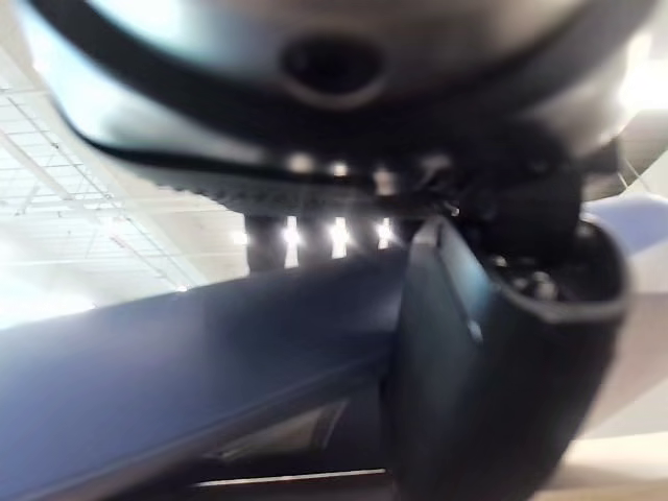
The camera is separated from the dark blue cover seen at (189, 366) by 6.6 cm.
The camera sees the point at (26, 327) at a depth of 6.6 cm.
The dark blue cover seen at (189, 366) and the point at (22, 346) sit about 3.5 cm from each other.
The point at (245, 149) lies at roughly 5.1 cm from the camera.
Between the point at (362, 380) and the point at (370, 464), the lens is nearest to the point at (362, 380).
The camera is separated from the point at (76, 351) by 6.5 cm.
